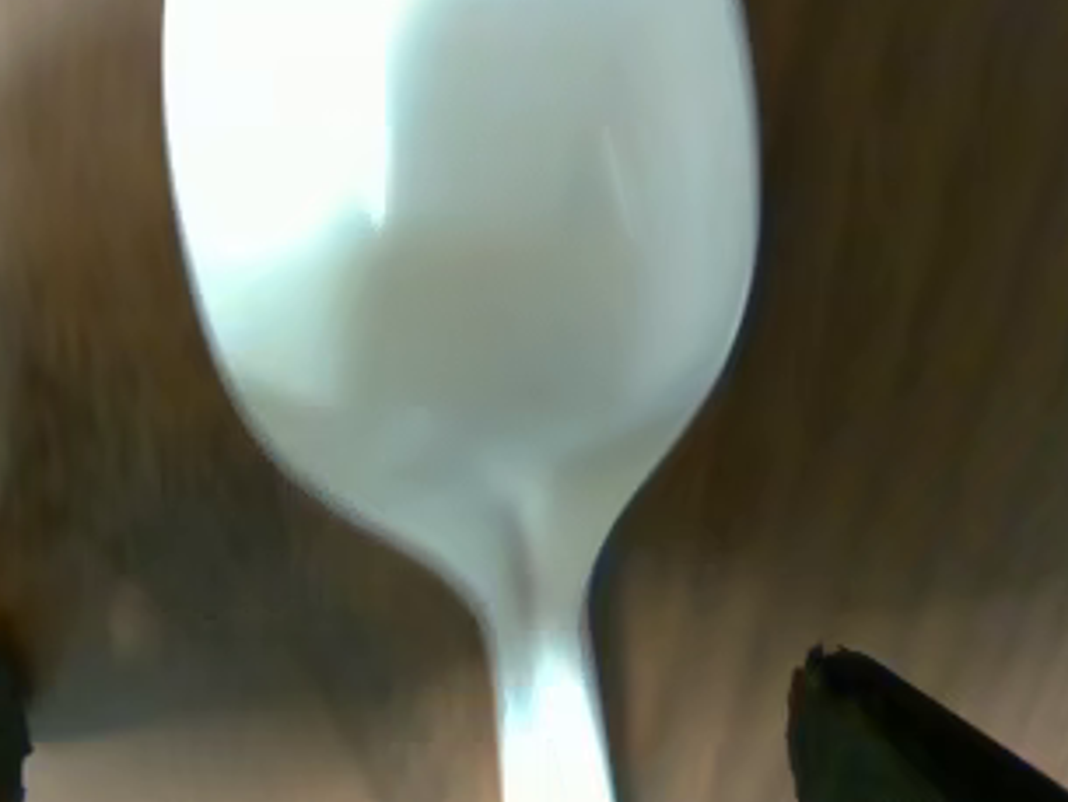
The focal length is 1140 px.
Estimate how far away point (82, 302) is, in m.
0.076
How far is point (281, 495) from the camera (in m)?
0.088
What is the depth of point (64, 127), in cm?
6.9
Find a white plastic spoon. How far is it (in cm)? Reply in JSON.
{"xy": [467, 127], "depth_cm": 6.8}
